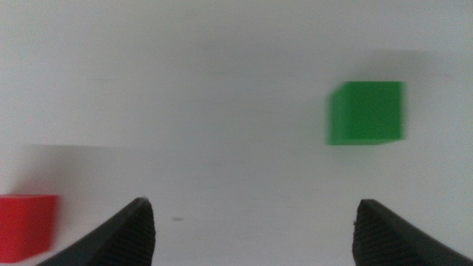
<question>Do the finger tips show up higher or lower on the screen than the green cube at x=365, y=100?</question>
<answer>lower</answer>
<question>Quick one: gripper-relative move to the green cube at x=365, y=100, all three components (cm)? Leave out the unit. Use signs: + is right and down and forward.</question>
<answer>(10.1, -0.2, 17.3)</answer>
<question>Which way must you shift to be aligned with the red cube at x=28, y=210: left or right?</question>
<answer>left</answer>
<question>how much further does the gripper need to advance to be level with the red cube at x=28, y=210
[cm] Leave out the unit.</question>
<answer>12.5</answer>
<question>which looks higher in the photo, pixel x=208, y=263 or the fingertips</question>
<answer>the fingertips</answer>
